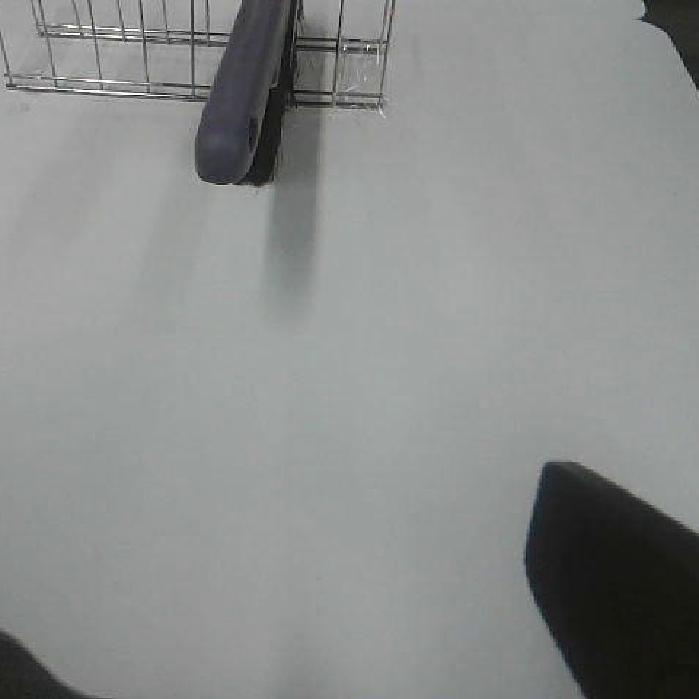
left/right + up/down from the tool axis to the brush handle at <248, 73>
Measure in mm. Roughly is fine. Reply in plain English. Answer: Move 7 mm to the right and 59 mm up to align with the brush handle at <248, 73>.
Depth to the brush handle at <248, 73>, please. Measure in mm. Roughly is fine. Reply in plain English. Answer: I'd estimate 360 mm.
